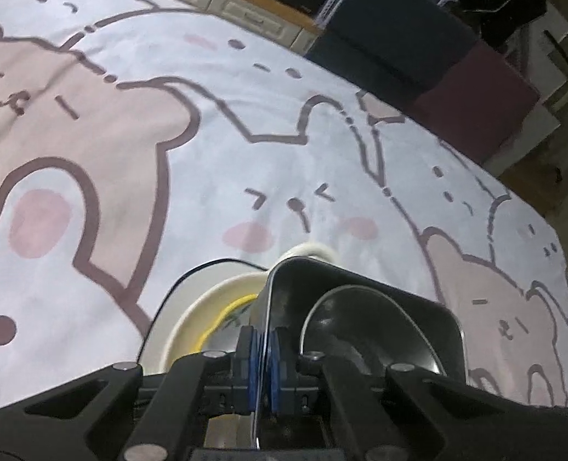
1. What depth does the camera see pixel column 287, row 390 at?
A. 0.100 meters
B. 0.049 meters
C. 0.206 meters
A. 0.100 meters
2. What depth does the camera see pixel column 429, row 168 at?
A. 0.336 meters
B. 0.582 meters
B. 0.582 meters
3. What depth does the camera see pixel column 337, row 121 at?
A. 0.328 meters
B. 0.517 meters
B. 0.517 meters
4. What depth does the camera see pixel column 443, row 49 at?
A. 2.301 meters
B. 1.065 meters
B. 1.065 meters
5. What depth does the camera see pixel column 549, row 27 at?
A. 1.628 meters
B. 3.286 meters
A. 1.628 meters
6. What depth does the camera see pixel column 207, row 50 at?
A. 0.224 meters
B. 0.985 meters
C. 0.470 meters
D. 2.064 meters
C. 0.470 meters
